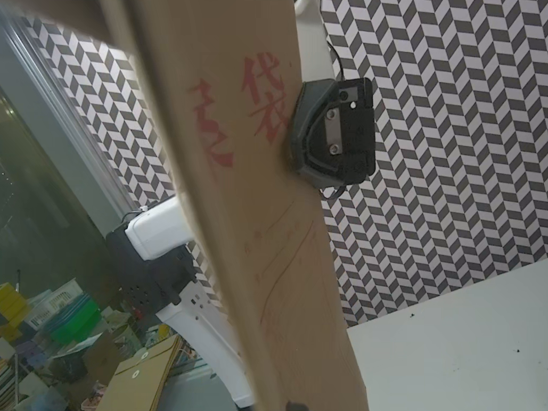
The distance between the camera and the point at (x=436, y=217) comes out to 72.5 centimetres.
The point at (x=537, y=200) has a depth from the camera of 69.6 centimetres.
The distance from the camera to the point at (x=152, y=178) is 75.9 centimetres.
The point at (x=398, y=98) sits 66.2 centimetres from the camera.
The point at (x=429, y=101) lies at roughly 65.8 centimetres from the camera.
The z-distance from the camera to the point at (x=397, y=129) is 67.9 centimetres.
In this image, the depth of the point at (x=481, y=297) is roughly 70.1 centimetres.
